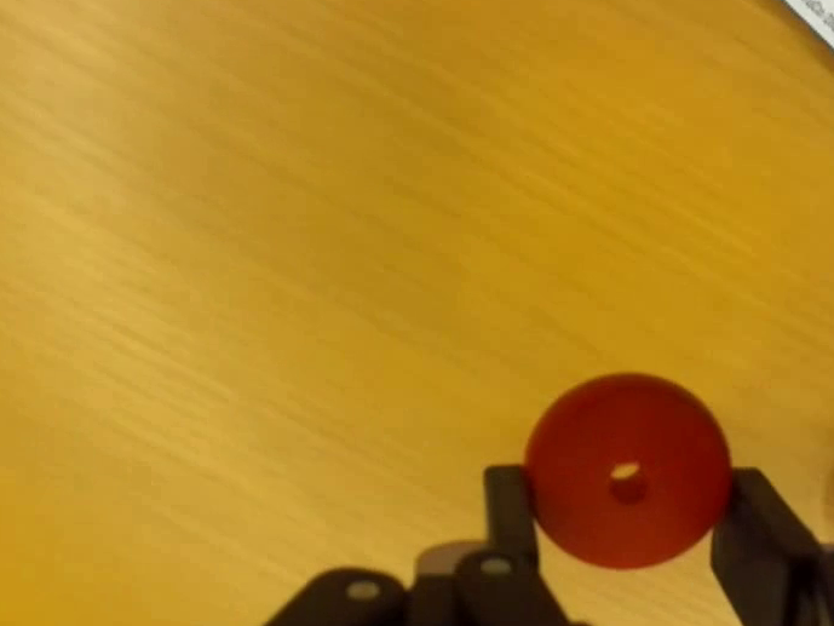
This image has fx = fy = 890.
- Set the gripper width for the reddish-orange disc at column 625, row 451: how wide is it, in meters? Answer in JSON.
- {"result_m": 0.034}
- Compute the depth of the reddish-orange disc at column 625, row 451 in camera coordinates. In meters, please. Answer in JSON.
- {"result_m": 0.153}
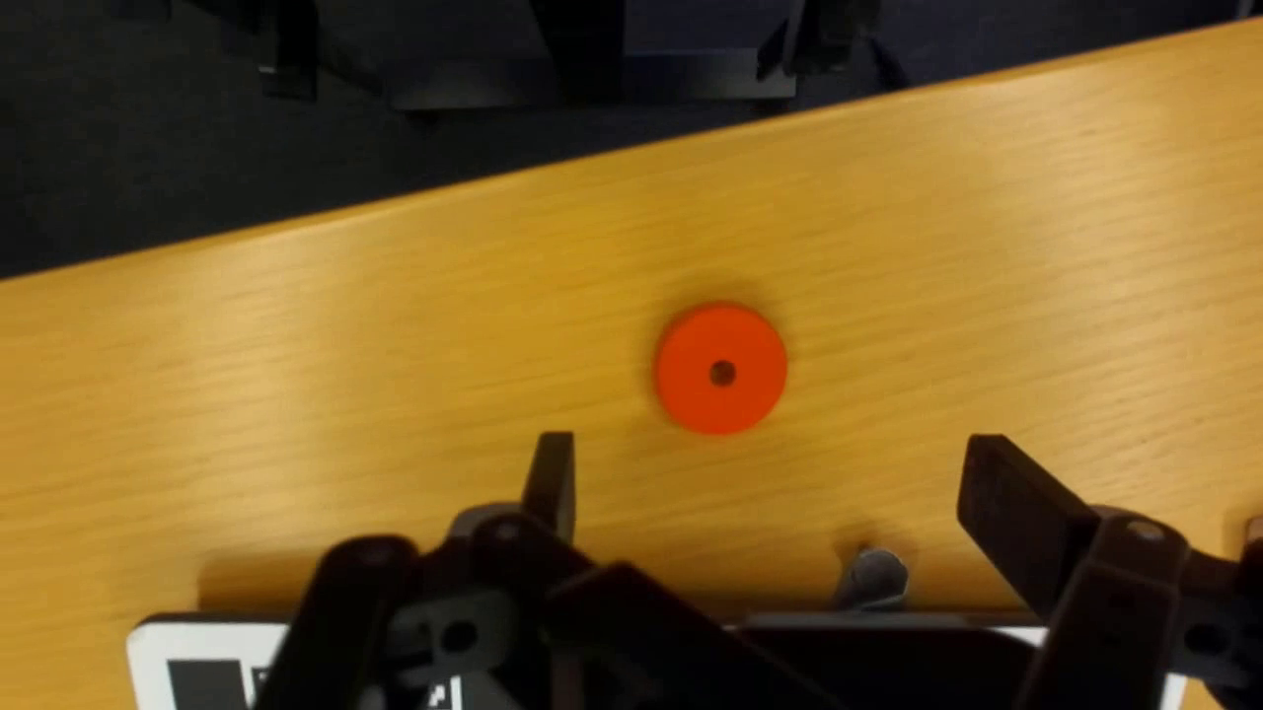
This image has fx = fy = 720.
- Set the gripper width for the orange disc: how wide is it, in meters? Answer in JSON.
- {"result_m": 0.036}
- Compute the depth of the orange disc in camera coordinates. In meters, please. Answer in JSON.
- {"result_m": 0.197}
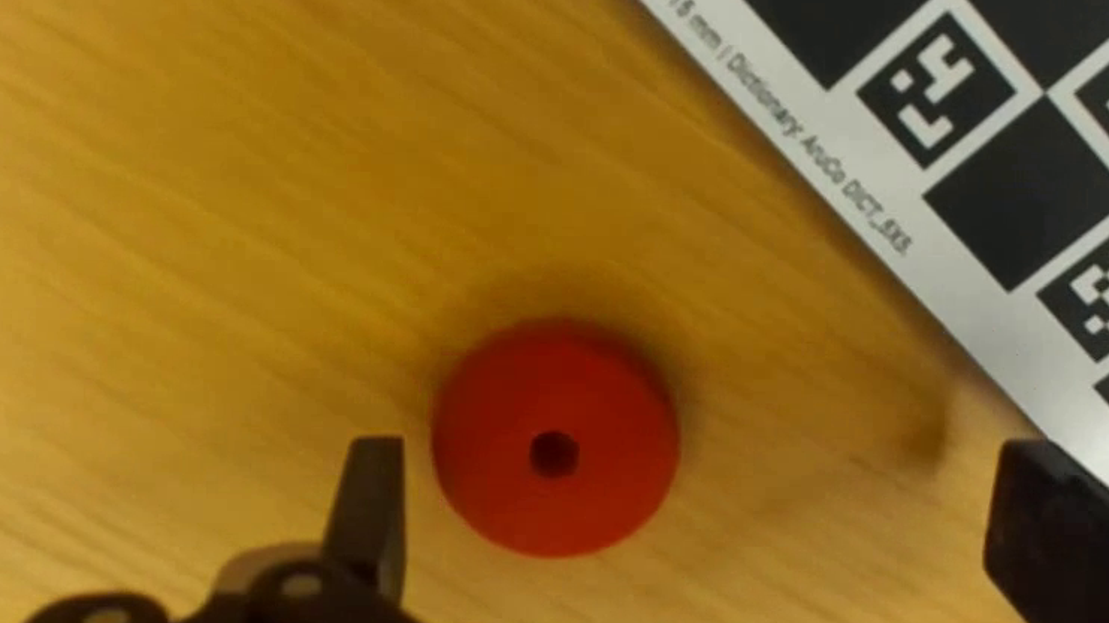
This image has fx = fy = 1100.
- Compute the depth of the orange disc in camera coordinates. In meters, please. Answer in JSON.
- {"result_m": 0.159}
